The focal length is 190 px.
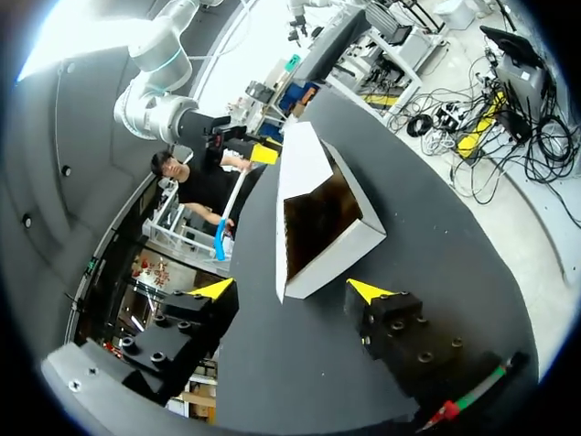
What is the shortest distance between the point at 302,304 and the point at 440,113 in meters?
1.294

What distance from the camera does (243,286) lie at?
468 mm

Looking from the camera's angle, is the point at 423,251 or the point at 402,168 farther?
the point at 402,168

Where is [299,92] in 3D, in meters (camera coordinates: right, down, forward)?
(0.201, -2.827, 3.723)

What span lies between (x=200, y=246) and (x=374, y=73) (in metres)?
3.324

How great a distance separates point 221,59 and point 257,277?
4952 millimetres

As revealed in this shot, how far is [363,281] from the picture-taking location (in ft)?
0.540

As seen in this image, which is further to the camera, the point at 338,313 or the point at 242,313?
the point at 242,313

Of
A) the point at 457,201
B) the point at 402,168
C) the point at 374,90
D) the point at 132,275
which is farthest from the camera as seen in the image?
the point at 132,275

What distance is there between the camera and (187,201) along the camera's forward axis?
4.360 ft

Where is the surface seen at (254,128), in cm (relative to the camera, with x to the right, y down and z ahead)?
(-84.7, -209.8, 416.2)

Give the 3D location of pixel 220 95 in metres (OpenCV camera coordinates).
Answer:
(-1.763, -3.017, 3.872)

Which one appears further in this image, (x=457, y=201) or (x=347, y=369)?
(x=347, y=369)

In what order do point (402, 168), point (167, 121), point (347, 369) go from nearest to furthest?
point (347, 369) → point (402, 168) → point (167, 121)

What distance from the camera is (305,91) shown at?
370.6 cm

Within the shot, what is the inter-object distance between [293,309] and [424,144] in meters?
1.203

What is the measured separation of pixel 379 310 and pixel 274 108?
4.616 m

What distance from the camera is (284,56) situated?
3.247m

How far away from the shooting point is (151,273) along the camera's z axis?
100.81 inches

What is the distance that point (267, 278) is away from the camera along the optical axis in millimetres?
355

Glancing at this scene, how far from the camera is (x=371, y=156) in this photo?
218 millimetres

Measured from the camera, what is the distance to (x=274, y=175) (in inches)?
23.20

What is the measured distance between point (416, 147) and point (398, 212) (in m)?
1.174
